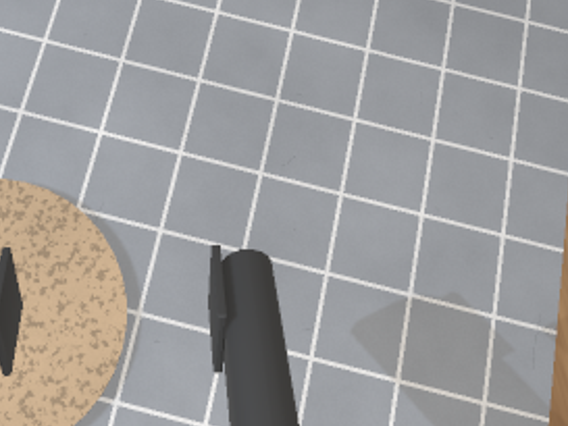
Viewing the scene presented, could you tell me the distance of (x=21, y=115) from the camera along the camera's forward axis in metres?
0.243

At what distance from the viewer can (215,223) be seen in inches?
9.80

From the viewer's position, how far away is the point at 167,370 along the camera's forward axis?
0.762ft

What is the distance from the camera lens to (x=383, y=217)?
0.264 meters

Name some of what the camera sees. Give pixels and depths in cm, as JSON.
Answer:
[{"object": "coaster", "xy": [55, 314], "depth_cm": 22.4}]

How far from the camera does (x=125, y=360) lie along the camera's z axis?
230 millimetres

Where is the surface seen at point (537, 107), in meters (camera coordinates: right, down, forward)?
(0.092, -0.040, 0.289)

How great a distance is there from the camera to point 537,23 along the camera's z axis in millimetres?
299

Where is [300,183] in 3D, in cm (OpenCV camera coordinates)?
(0.5, -1.0, 26.0)

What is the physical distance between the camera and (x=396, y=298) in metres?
0.257

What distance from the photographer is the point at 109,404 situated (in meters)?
0.225
